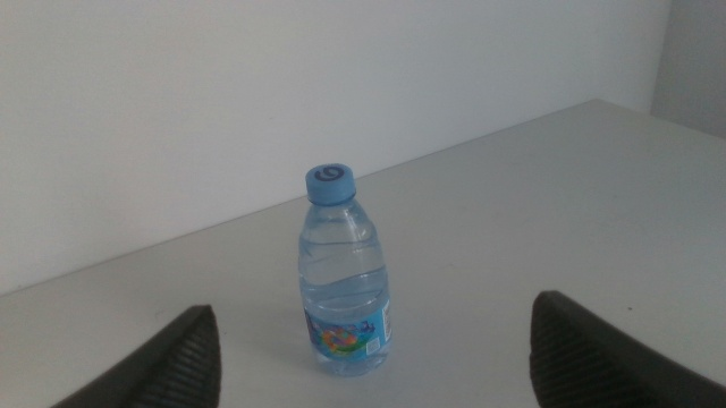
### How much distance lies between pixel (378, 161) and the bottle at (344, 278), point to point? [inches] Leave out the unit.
13

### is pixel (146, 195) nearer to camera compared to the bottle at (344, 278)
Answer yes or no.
no

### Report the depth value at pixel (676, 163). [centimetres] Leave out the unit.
62

